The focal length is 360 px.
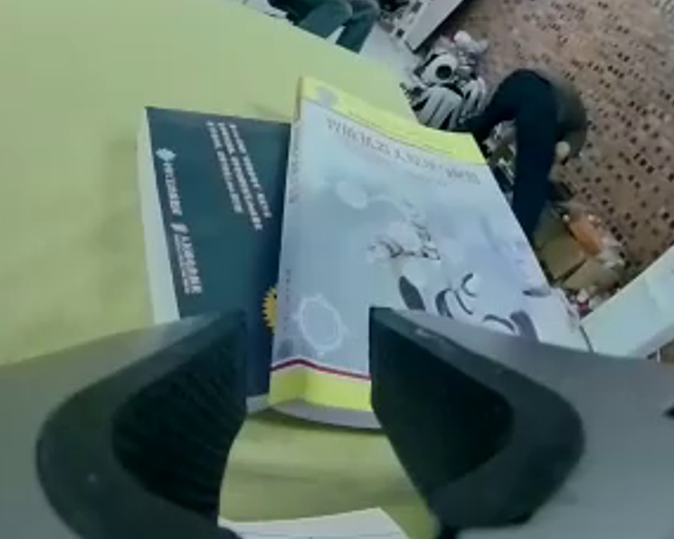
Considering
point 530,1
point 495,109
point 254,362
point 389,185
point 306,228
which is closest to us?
point 254,362

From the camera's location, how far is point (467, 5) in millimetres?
3812

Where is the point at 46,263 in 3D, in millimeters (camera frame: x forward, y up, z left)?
(149, -7, 141)

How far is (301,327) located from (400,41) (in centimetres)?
509.4

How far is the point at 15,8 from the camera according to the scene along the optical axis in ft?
0.677

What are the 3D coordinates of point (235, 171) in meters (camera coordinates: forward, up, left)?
(0.194, 0.054, 0.058)

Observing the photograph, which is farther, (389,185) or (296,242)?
(389,185)

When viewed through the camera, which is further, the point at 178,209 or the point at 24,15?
the point at 24,15

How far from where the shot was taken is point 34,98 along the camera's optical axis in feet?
0.599

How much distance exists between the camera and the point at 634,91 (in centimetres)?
189.0

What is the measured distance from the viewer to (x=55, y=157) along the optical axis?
175 mm

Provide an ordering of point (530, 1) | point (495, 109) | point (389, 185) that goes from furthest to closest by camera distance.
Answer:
point (530, 1)
point (495, 109)
point (389, 185)

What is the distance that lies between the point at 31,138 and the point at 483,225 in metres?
0.321

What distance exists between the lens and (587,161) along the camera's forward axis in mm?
2239

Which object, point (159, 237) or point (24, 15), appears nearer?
point (159, 237)

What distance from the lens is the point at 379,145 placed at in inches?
10.56

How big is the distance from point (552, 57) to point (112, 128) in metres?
3.580

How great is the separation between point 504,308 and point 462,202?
3.62 inches

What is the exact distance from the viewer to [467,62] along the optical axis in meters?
3.290

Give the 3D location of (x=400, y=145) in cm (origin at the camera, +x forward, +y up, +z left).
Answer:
(28.6, 10.1, -5.5)

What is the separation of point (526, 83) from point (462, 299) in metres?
1.817

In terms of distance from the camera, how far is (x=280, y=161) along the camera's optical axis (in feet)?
0.721

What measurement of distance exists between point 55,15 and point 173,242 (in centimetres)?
32.1
